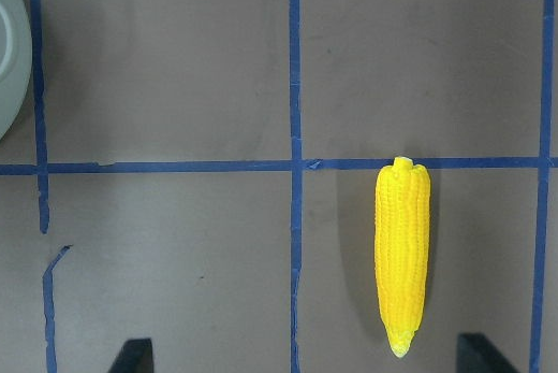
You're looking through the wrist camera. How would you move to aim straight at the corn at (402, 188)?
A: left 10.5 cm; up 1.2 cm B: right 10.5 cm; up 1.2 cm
B
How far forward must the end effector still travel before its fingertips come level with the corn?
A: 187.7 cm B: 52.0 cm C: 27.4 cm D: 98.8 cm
C
